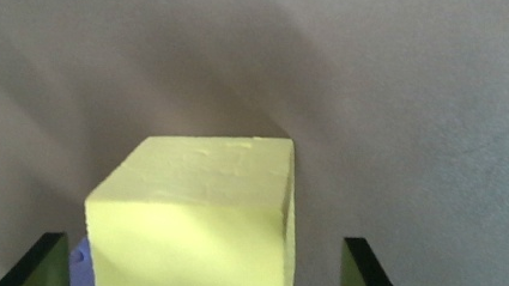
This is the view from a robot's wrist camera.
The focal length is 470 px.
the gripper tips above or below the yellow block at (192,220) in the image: Below.
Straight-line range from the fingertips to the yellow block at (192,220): 3.2 centimeters.
